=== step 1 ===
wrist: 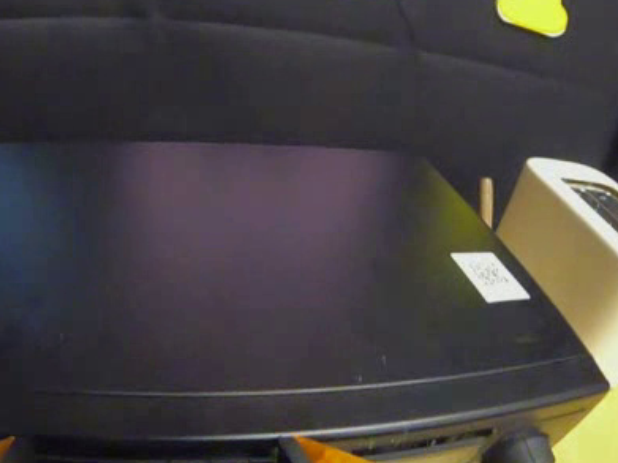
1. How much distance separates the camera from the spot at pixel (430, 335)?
It's about 0.199 m away.
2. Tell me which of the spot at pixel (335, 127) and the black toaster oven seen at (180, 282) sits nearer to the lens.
Pretty sure it's the black toaster oven seen at (180, 282).
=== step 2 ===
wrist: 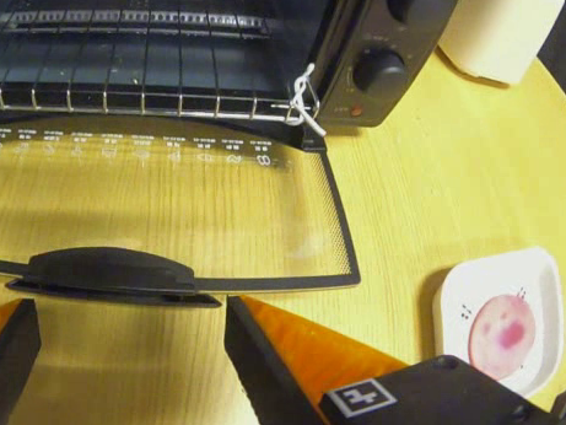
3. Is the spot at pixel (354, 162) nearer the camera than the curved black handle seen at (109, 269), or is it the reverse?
The curved black handle seen at (109, 269), it seems.
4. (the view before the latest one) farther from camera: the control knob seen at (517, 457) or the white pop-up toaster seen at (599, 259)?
I'd go with the white pop-up toaster.
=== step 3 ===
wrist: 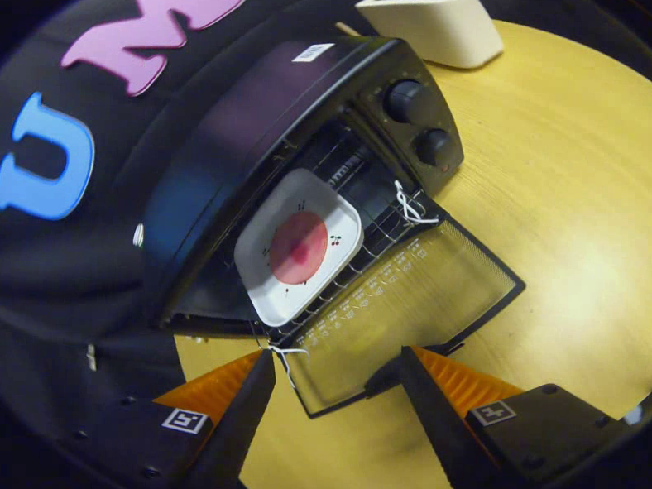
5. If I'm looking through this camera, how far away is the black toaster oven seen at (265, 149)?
0.158 m.
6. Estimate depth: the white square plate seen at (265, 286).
0.306 m from the camera.
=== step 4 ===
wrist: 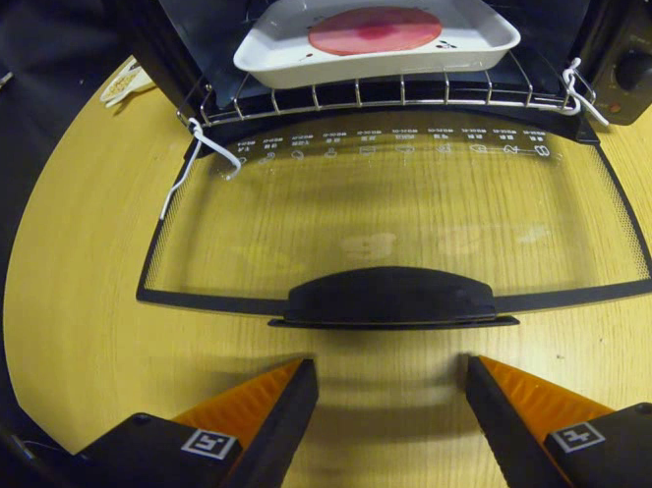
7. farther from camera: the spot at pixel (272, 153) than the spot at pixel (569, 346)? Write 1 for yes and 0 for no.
1
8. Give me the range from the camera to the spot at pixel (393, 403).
0.155 m.
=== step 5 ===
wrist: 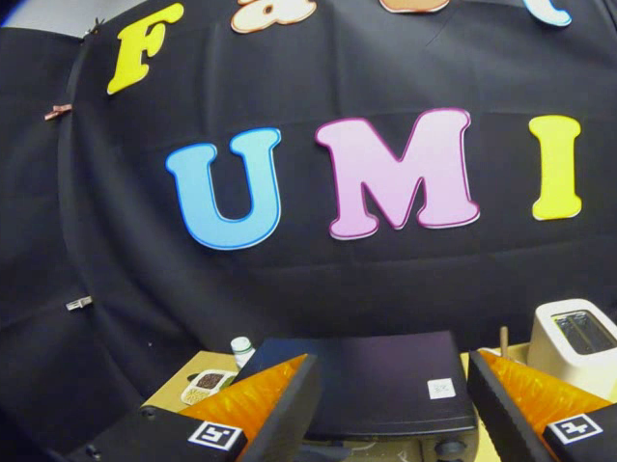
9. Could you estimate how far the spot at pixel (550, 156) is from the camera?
It's 0.585 m away.
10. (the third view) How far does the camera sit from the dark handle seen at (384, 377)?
I'd say 0.268 m.
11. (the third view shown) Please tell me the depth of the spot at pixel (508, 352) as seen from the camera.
It's roughly 0.200 m from the lens.
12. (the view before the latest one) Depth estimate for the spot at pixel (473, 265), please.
Roughly 0.170 m from the viewpoint.
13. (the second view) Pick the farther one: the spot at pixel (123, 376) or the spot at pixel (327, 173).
The spot at pixel (327, 173) is further.
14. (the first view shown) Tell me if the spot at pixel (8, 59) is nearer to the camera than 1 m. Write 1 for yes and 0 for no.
1
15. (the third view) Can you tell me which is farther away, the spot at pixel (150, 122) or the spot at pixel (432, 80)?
The spot at pixel (150, 122) is farther.
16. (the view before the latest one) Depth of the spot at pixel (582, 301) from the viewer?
Close to 0.143 m.
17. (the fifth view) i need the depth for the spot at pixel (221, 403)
That's 0.105 m.
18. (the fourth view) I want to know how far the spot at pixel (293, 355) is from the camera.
It's about 0.179 m away.
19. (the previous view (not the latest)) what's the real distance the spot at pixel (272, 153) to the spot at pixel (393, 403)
Best guess: 0.211 m.
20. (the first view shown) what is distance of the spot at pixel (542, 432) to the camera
Depth: 0.196 m.
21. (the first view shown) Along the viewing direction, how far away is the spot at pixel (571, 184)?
About 0.472 m from the camera.
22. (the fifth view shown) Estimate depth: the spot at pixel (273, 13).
Around 0.650 m.
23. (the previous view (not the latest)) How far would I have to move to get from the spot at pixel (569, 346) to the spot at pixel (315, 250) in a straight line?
0.168 m or so.
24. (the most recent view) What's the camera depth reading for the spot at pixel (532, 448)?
It's about 0.051 m away.
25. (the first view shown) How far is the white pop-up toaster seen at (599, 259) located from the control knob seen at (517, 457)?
The distance is about 0.263 m.
